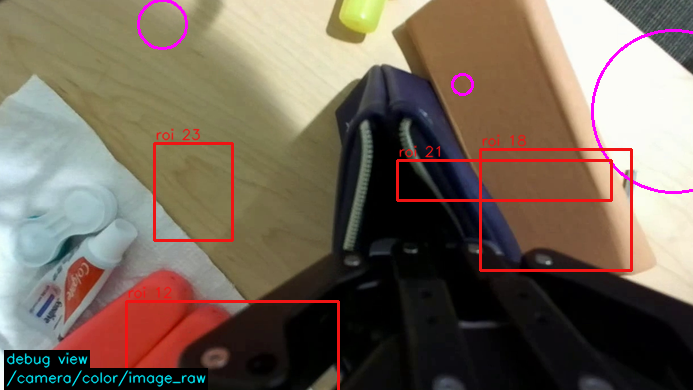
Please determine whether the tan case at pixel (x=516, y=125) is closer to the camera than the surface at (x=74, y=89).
Yes

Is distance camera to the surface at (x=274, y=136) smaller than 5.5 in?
No

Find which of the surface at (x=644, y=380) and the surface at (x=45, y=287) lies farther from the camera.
surface at (x=45, y=287)

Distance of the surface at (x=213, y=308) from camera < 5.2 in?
No

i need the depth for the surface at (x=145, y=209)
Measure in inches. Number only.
10.1

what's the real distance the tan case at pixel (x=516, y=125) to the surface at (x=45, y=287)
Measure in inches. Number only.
11.5

